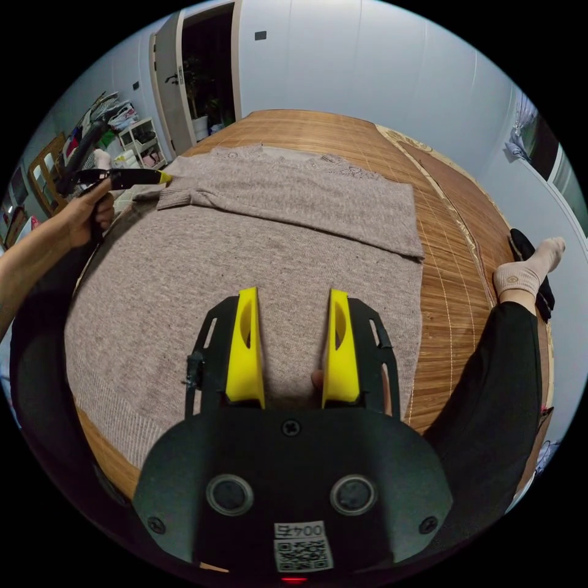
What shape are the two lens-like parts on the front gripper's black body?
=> Round
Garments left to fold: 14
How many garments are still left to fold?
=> There are 14 garments left to fold.
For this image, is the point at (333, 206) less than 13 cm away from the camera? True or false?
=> False
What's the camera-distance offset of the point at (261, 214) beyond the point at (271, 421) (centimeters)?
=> It's 16.2 cm farther away.
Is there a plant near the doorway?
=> Yes, there is.
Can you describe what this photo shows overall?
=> A greyish-beige knitted garment is spread out on a brown wooden-looking surface, with a gripper with yellow jaws in the foreground. A hand on the left holds another black and yellow tool, and a person's leg in black trousers is on the right. Pale walls, an open doorway and a cluttered area are in the background.
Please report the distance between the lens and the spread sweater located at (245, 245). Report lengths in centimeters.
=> Depth: 18.8 cm.
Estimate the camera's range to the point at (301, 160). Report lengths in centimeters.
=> Its depth is about 29.1 cm.
